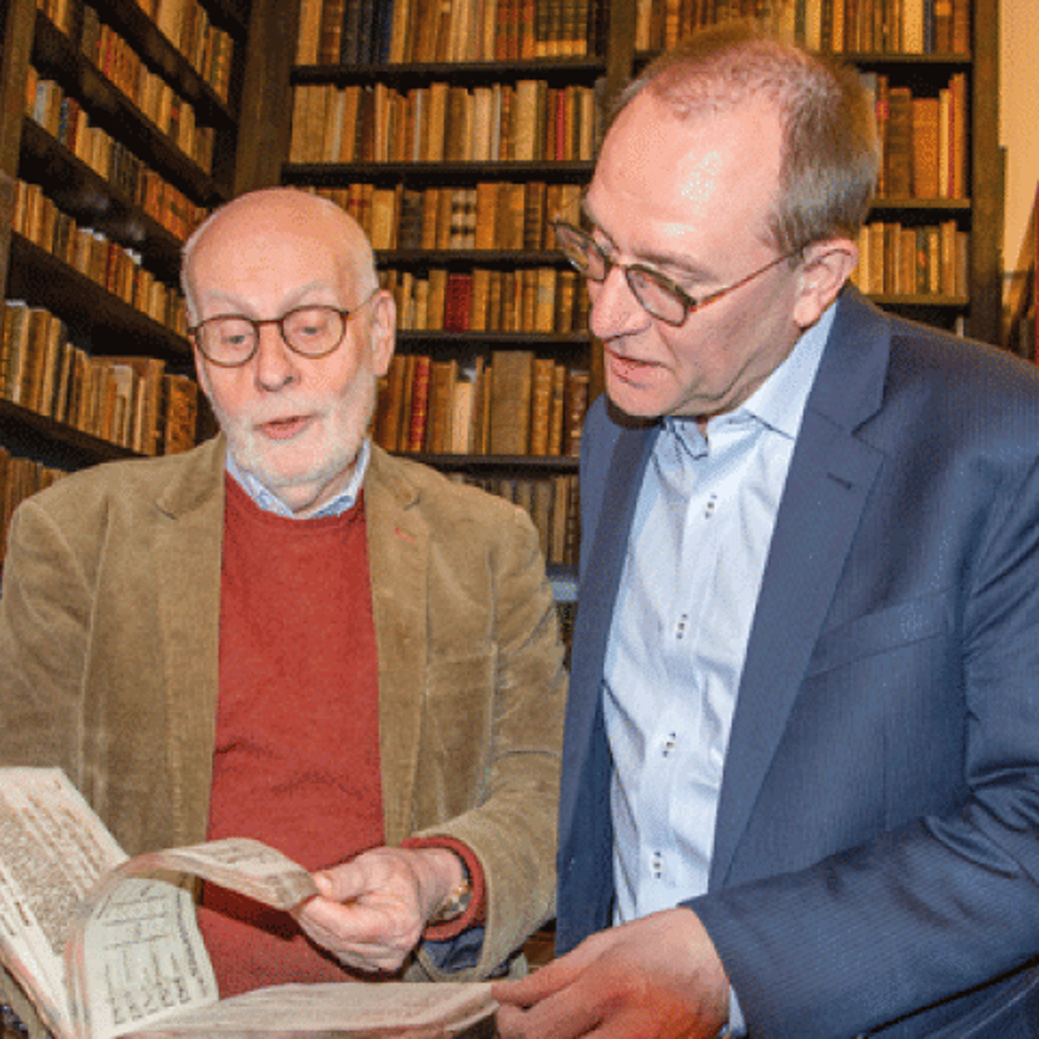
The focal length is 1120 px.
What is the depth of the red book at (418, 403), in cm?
416.4
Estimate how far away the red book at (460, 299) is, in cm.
425.0
